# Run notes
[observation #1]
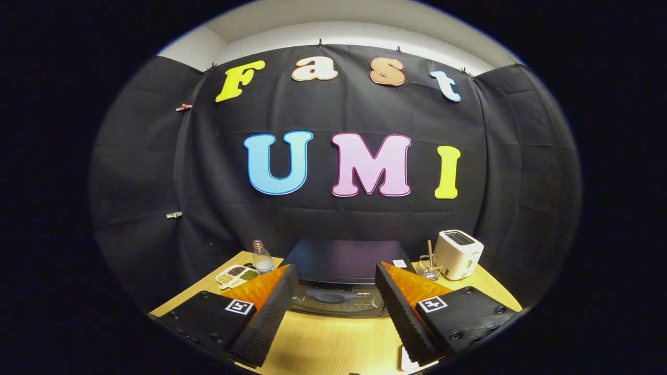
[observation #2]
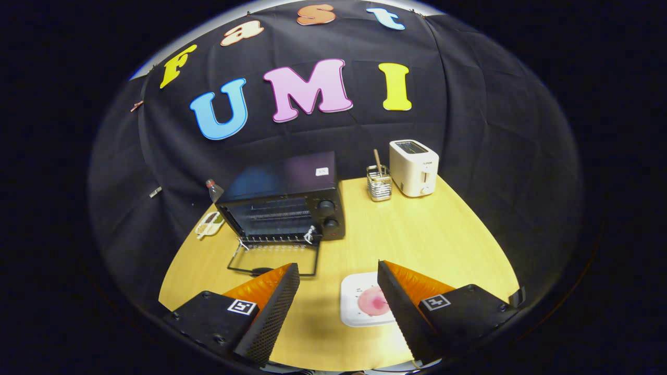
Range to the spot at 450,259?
31.4 centimetres
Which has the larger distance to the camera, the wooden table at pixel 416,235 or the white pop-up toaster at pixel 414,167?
the white pop-up toaster
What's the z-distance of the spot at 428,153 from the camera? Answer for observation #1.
75.1 centimetres
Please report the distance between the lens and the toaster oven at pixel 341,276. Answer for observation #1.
33.9 centimetres
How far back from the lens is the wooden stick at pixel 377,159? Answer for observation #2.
60.6 centimetres
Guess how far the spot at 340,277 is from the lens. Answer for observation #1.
33.4 centimetres
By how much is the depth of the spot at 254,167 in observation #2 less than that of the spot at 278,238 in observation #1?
24.9 centimetres
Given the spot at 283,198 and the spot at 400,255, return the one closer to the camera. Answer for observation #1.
the spot at 400,255
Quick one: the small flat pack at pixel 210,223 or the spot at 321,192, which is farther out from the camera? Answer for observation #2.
the small flat pack at pixel 210,223
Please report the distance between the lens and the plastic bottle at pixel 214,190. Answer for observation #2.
48.4 centimetres
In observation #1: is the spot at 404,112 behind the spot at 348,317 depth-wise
yes
